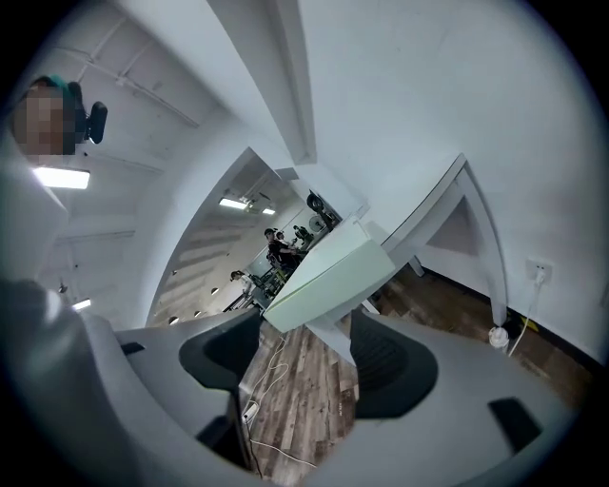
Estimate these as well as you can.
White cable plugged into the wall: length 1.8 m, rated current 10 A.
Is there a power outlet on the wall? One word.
Yes
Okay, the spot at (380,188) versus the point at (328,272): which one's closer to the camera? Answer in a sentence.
The point at (328,272) is in front.
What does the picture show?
A gripper's fisheye camera view of a pale table in a white room, with people working in the background.
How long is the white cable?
1.8 m
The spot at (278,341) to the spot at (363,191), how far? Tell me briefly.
243.9 cm or so.
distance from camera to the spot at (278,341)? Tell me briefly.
Looks like 206.8 cm.
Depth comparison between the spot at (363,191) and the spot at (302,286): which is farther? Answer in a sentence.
The more distant is the spot at (363,191).
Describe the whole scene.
A wide fisheye view shows a white-walled room with wood-look flooring and a tilted white table in the middle. Grey gripper parts with black pads fill the lower part of the frame. People and equipment are visible in the background, and a person with a blurred face is at the upper left.
